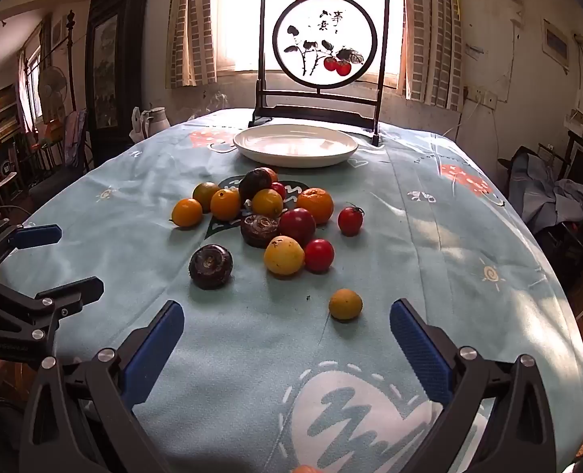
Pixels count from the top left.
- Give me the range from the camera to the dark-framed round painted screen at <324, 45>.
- Approximately 51.6 cm.
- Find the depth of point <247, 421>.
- Approximately 11.6 cm.
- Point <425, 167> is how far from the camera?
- Approximately 45.2 cm.
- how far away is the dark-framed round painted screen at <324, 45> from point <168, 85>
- Approximately 105.6 cm.
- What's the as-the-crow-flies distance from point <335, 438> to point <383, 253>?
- Approximately 19.2 cm.
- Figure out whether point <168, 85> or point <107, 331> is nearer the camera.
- Point <107, 331>.
